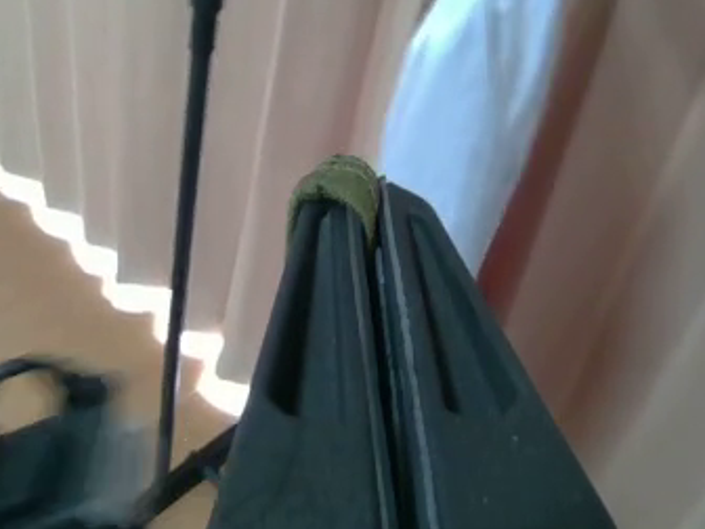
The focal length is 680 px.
Of pixel x=649, y=74 and pixel x=3, y=240, which has the smaller depth? Answer: pixel x=649, y=74
Which one is deeper in the image, pixel x=1, y=38 or pixel x=615, y=294? Answer: pixel x=1, y=38
Please tell me the depth of pixel x=575, y=229 as seen from the camera. Answer: 30.0 inches
Can you estimate how far pixel x=649, y=74 is from pixel x=575, y=229? Answer: 7.2 inches
Work out how far pixel x=561, y=156 is from the camera's viewpoint. Answer: 29.0 inches
At what distance from the camera does pixel x=609, y=164 appear? Answer: 28.0 inches
how far away is pixel x=1, y=38 from pixel x=3, y=240 Answer: 19.3 inches
